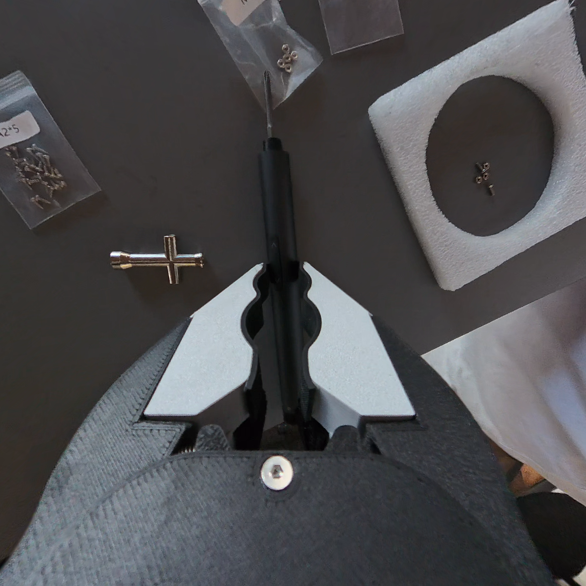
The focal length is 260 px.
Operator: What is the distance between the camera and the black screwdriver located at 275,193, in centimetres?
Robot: 13.6
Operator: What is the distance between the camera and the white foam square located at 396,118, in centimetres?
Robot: 13.9
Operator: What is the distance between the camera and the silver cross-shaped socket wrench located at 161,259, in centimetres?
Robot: 13.8
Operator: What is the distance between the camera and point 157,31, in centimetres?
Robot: 12.5
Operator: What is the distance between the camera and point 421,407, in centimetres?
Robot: 6.7
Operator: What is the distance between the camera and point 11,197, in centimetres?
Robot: 12.7
